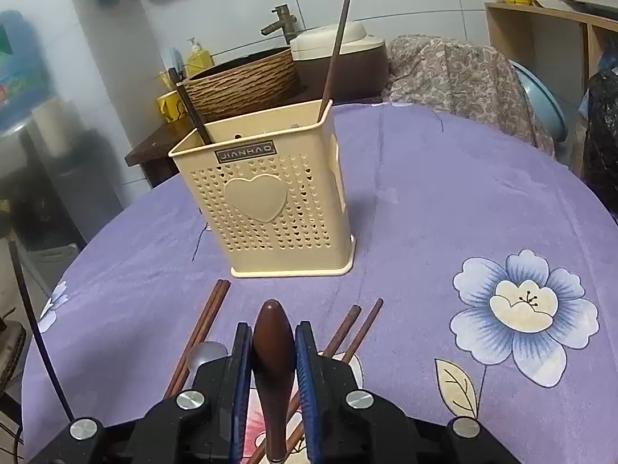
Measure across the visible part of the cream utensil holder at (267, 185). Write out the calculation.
True span ≈ 16.4 cm
Edges: (248, 115), (274, 276)
Span in the image = √((274 − 248)² + (276 − 115)²) = 163 px
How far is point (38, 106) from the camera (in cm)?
78.2
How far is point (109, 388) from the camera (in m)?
0.297
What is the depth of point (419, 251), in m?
0.326
